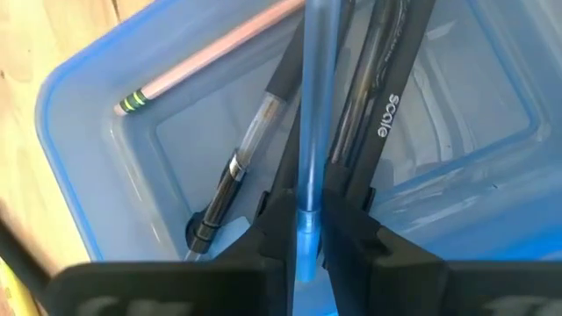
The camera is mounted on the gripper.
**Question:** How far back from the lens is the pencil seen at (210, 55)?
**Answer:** 14.2 centimeters

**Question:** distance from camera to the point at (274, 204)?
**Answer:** 9.0 centimeters

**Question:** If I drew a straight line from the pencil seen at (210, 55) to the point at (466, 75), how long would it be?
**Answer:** 12.0 centimeters

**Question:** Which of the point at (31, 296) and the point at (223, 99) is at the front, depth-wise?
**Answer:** the point at (223, 99)

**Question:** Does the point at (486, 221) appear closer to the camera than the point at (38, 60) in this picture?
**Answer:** yes

